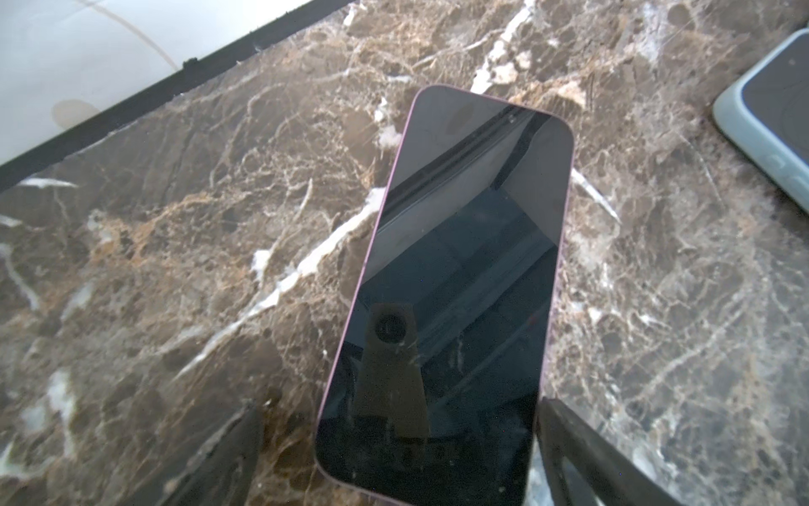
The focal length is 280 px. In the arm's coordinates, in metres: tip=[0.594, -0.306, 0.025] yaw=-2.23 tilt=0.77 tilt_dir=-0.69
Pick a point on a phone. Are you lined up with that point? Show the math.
Phone: at (425, 434)
Spot straight below the gripper: (398, 414)
Error right in the image ~ 0.009 m
Error up in the image ~ -0.005 m
Image right, in the arm's axes = (cos(yaw), sin(yaw)) = (cos(-2.23), sin(-2.23)) = (-0.612, -0.790)
Image up, in the arm's axes = (-sin(yaw), cos(yaw)) = (0.790, -0.612)
Move = error right * image right + error up * image up = 0.009 * (-0.612, -0.790) + (-0.005) * (0.790, -0.612) = (-0.009, -0.004) m
Goal = tip + move = (0.594, -0.306) + (-0.009, -0.004) = (0.585, -0.310) m
Length of the move = sqrt((-0.009)**2 + (-0.004)**2) = 0.010 m
Lined up (within 0.02 m)? 0.010 < 0.02, so yes
